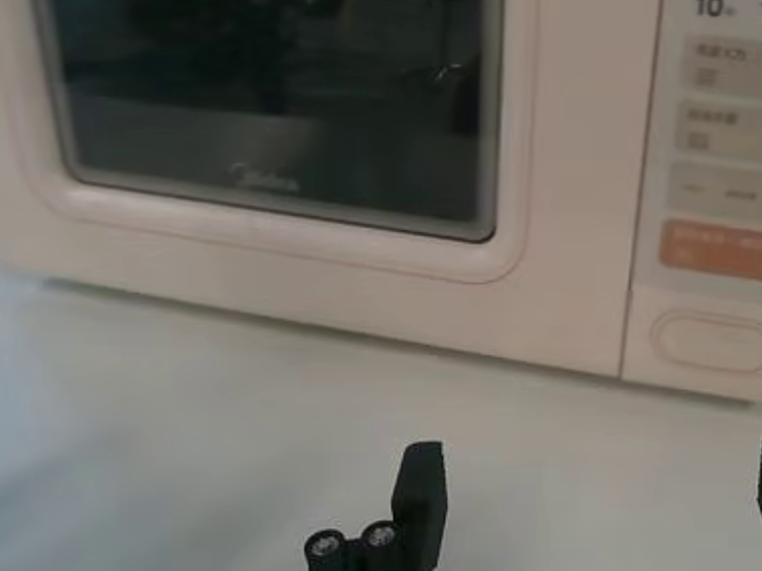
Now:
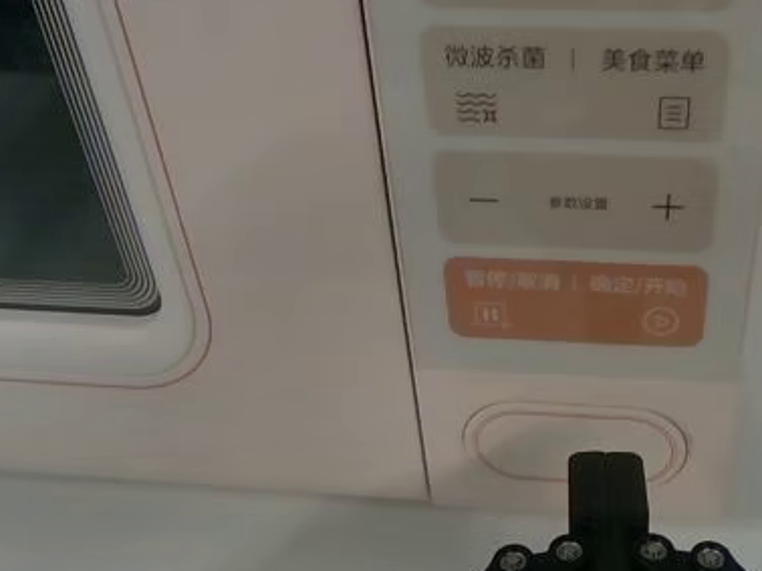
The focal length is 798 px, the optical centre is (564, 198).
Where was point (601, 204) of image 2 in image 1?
[752, 197]
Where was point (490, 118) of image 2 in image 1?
[704, 146]
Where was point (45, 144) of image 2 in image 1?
[462, 140]
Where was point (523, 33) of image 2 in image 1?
[728, 107]
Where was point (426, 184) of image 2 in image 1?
[664, 178]
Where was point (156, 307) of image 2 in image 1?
[489, 239]
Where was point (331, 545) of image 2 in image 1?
[555, 401]
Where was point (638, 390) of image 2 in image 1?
[756, 309]
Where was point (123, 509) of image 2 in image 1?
[428, 369]
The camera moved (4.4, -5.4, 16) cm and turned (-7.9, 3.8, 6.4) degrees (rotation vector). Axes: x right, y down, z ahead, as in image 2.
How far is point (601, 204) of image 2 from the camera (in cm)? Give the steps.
Match in image 1: (752, 197)
Lens distortion: small
Corrected for the turn = (752, 197) rotated by (7.9, -3.8, -6.4) degrees = (691, 69)
Shift in y = 69 - 204 = -135 px
Pixels from centre = 69 - 198 = -129 px
Depth = (focal length × move down - pixels from centre × move ahead) / shift = (798 × (-5.4) - (-129) × 16) / (-135) = (-4309.2 - (-2064)) / (-135) = -2245.2 / (-135) = 16.6 cm
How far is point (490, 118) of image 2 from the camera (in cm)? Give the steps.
Match in image 1: (704, 146)
Lens distortion: small
Corrected for the turn = (704, 146) rotated by (7.9, -3.8, -6.4) degrees = (639, 22)
Shift in x = 639 - 490 = 149 px
Pixels from centre = 639 - 564 = 75 px
Depth = (focal length × move right - pixels from centre × move ahead) / shift = (798 × 4.4 - 75 × 16) / 149 = (3511.2 - 1200) / 149 = 2311.2 / 149 = 15.5 cm
